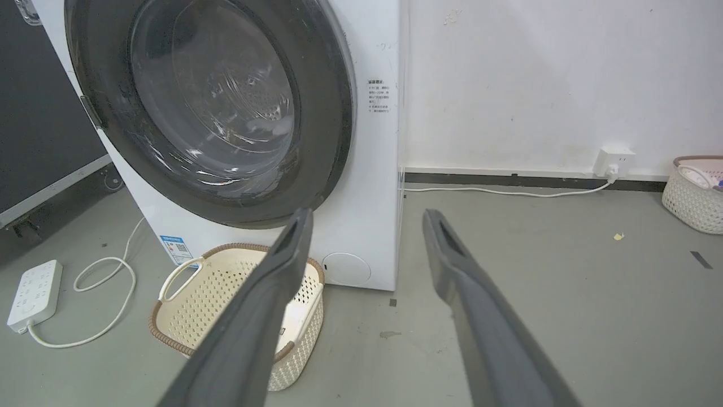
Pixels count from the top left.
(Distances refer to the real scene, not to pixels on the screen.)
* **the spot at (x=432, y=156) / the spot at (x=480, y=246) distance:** 0.384 m
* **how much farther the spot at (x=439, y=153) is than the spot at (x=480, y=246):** 0.220 m
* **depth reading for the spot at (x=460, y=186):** 1.047 m
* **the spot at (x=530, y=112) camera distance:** 0.877 m
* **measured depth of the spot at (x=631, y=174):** 0.913 m
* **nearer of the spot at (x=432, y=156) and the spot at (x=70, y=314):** the spot at (x=70, y=314)
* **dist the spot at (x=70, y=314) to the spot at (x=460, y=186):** 1.251 m
